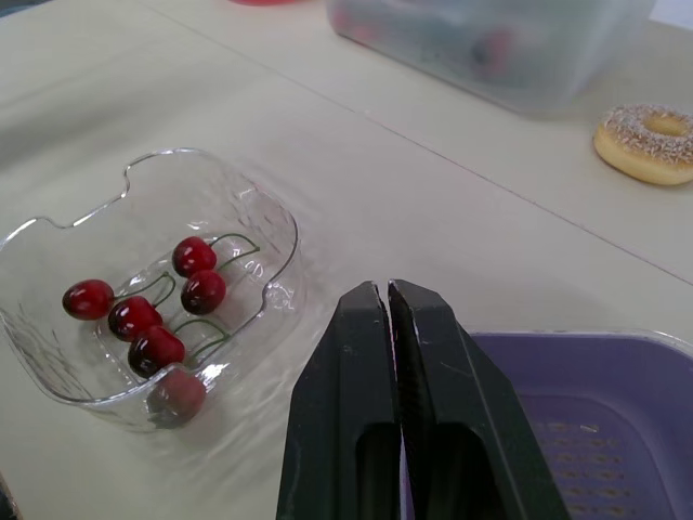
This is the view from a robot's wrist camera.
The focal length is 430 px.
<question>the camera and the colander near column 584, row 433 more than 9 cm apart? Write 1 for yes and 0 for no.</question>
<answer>1</answer>
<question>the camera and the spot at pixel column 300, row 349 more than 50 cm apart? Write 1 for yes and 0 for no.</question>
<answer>0</answer>
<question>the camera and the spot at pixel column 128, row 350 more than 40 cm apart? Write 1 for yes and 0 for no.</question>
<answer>0</answer>
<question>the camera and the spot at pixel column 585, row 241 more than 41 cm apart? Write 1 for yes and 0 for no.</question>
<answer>0</answer>
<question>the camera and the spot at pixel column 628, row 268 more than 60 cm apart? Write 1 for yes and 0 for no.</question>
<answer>0</answer>
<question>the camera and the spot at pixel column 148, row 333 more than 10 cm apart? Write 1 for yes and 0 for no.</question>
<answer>1</answer>
